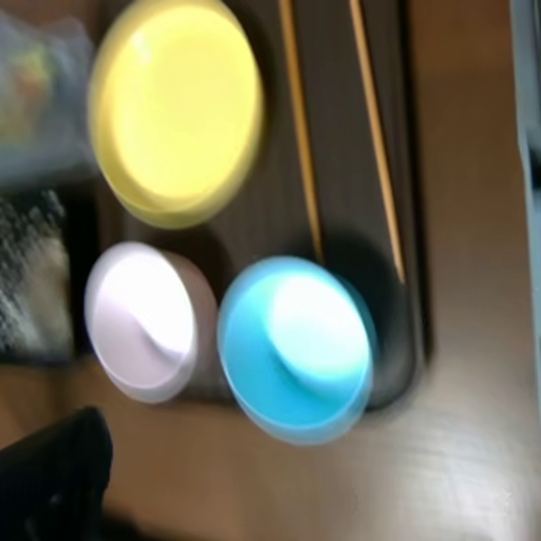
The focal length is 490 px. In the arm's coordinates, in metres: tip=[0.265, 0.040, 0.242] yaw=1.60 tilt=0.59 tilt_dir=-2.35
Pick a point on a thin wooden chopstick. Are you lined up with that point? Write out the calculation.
Thin wooden chopstick: at (380, 145)
Where the gripper would land: (501, 314)
Error right in the image ≈ -0.082 m
Error up in the image ≈ 0.117 m
Image right, in the arm's axes = (cos(yaw), sin(yaw)) = (cos(1.60), sin(1.60)) = (-0.029, 1.000)
Image up, in the arm's axes = (-sin(yaw), cos(yaw)) = (-1.000, -0.029)
Move = error right * image right + error up * image up = -0.082 * (-0.029, 1.000) + 0.117 * (-1.000, -0.029) = (-0.115, -0.085) m
New position = tip + move = (0.265, 0.040) + (-0.115, -0.085) = (0.150, -0.045) m
Length of the move = sqrt((-0.115)^2 + (-0.085)^2) = 0.143 m
Lined up (within 0.02 m)? 0.143 >= 0.02, so no
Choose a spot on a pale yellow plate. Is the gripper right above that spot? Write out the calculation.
Pale yellow plate: at (176, 87)
Where the gripper would land: (501, 314)
Error right in the image ≈ -0.269 m
Error up in the image ≈ 0.185 m
Image right, in the arm's axes = (cos(yaw), sin(yaw)) = (cos(1.60), sin(1.60)) = (-0.029, 1.000)
Image up, in the arm's axes = (-sin(yaw), cos(yaw)) = (-1.000, -0.029)
Move = error right * image right + error up * image up = -0.269 * (-0.029, 1.000) + 0.185 * (-1.000, -0.029) = (-0.177, -0.274) m
New position = tip + move = (0.265, 0.040) + (-0.177, -0.274) = (0.088, -0.234) m
Length of the move = sqrt((-0.177)^2 + (-0.274)^2) = 0.326 m
Lined up (within 0.02 m)? 0.326 >= 0.02, so no
